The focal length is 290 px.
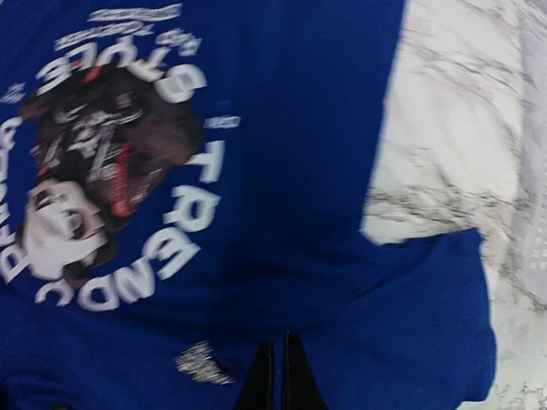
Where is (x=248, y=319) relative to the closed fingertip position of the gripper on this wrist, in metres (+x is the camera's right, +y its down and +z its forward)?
(-0.013, 0.023, 0.086)

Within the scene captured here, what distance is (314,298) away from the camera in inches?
7.16

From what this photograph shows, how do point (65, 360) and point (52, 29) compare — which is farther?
point (52, 29)

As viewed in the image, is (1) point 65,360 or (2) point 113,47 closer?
(1) point 65,360

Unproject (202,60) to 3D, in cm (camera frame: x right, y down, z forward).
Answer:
(-4.7, -10.4, 19.4)

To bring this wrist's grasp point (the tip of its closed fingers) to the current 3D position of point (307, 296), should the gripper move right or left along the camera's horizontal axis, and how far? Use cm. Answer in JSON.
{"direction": "right", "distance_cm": 2.5}

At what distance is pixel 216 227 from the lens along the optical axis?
0.185 meters

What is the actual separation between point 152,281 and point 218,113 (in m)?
0.120

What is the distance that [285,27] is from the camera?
0.200 m

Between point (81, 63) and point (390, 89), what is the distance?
0.820 ft

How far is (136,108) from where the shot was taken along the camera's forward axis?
190 mm

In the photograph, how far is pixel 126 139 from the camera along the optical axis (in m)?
0.188

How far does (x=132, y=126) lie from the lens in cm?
18.9

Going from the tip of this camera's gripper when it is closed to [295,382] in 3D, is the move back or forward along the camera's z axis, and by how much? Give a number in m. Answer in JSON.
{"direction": "back", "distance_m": 0.026}

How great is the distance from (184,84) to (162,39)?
0.048 metres

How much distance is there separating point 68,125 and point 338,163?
0.203 metres

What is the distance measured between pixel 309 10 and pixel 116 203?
20.9cm

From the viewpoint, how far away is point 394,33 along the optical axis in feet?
0.676

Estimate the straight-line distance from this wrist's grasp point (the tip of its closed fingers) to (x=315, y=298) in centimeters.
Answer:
9.4

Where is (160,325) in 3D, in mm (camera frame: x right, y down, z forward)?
(-71, 82, 177)

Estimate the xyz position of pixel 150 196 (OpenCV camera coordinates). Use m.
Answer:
(-0.076, -0.005, 0.185)

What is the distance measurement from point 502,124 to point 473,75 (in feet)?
0.173

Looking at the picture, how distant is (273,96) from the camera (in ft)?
0.635

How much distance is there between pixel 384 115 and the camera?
0.199 metres
